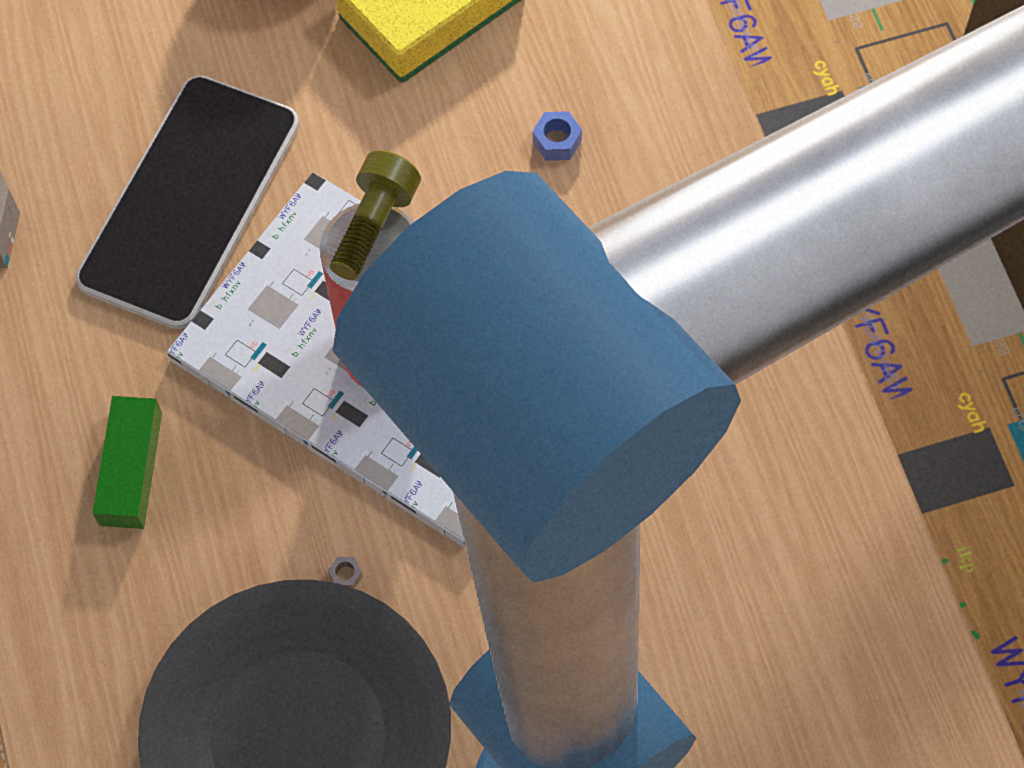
From where the picture was taken, the bolt @ [370, 216] is about 106 cm away.
From where the picture was taken, the phone @ [188, 202] is about 125 cm away.
From where the picture was taken, the spot at [728, 393] is about 56 cm away.
From where the picture was taken, the block @ [127, 462] is about 117 cm away.
From where the picture was taken, the nut @ [345, 563] is about 116 cm away.
From where the picture was taken, the spot at [827, 334] is about 122 cm away.
Between the spot at [692, 285] and the spot at [173, 326], the one that comes first in depth is the spot at [692, 285].
